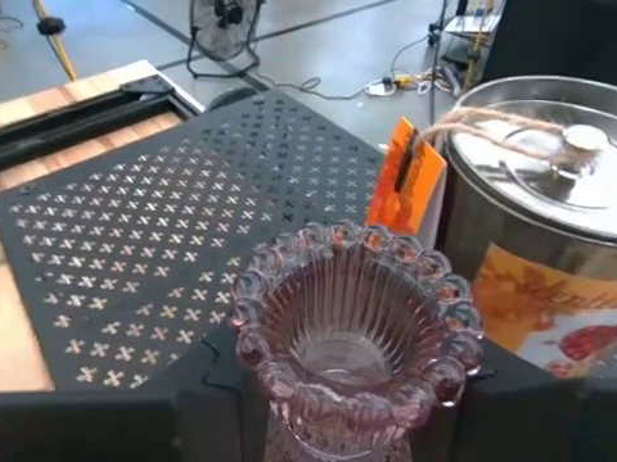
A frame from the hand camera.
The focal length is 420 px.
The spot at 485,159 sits 0.115 m from the camera.
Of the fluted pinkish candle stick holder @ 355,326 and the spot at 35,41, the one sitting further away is the spot at 35,41.
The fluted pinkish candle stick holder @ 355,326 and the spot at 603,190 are 0.078 m apart.
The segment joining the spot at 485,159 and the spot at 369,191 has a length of 0.130 m.
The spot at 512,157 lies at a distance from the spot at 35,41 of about 3.803 m.
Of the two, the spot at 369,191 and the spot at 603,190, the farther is the spot at 369,191.
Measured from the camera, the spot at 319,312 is 0.085 m away.
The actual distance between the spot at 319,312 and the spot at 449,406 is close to 0.029 m.
